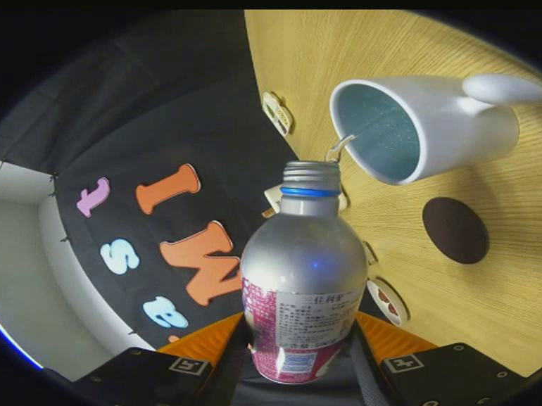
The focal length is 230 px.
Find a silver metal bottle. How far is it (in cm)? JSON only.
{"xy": [303, 266], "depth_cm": 9.6}
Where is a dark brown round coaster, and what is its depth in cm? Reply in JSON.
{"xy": [454, 226], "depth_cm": 22.5}
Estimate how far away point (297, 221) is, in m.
0.106
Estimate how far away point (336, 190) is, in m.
0.106
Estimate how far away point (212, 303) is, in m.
0.921
